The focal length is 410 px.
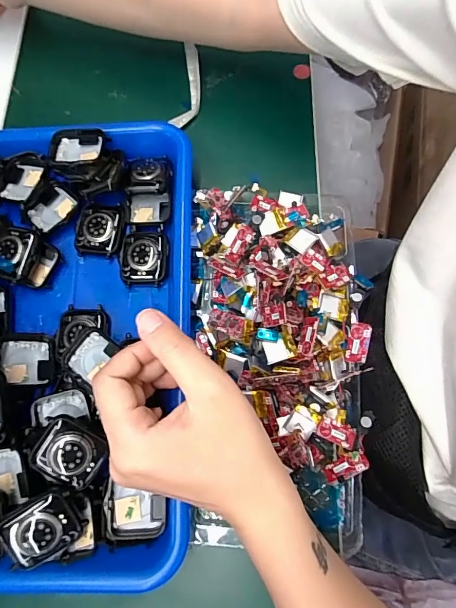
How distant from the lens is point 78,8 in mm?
347

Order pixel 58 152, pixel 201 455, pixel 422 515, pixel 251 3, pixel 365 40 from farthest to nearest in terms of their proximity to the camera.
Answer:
pixel 422 515, pixel 58 152, pixel 251 3, pixel 365 40, pixel 201 455

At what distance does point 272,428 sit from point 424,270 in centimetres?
17.4

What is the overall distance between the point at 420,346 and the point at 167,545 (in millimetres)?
243

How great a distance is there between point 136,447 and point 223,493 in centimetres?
5.1

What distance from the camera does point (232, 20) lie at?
0.30 meters

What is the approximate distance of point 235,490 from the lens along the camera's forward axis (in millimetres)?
200

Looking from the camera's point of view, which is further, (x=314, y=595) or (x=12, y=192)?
(x=12, y=192)

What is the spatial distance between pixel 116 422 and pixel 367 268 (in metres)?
0.42

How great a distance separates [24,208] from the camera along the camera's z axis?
1.046 ft

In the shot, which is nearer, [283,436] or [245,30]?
[283,436]

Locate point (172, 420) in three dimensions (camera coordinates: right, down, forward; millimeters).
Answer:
(-28, 57, 201)

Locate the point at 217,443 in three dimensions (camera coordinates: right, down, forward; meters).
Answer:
(-0.005, 0.068, 0.198)

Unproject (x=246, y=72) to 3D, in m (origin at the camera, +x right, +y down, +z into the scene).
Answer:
(0.017, -0.220, 0.386)

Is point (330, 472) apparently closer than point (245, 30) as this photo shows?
Yes

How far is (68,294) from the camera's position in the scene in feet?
1.02

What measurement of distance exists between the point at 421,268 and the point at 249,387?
6.70 inches

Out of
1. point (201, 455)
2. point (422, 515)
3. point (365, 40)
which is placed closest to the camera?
point (201, 455)

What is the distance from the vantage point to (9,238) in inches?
12.02

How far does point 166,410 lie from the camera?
0.26 m

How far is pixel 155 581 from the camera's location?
9.19 inches

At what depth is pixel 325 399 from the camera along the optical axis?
0.27 m

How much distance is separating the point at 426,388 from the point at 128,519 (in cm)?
24.9
